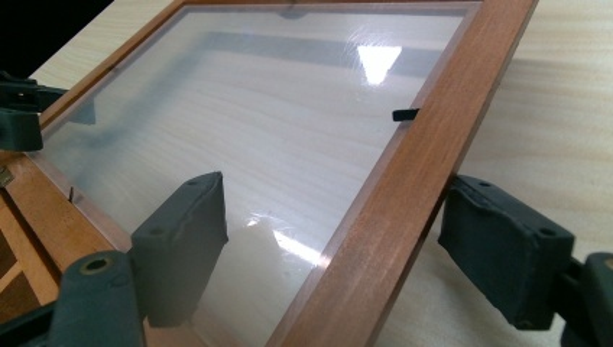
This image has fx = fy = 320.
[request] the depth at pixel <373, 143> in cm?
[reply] 15.4 centimetres
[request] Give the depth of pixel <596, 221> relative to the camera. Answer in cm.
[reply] 10.8 centimetres
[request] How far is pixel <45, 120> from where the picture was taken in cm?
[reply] 23.8 centimetres
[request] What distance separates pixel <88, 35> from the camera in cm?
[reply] 43.4 centimetres
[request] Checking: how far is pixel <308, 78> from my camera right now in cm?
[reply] 20.1 centimetres
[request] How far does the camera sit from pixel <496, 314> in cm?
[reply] 10.4 centimetres
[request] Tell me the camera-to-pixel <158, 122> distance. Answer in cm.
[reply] 23.3 centimetres
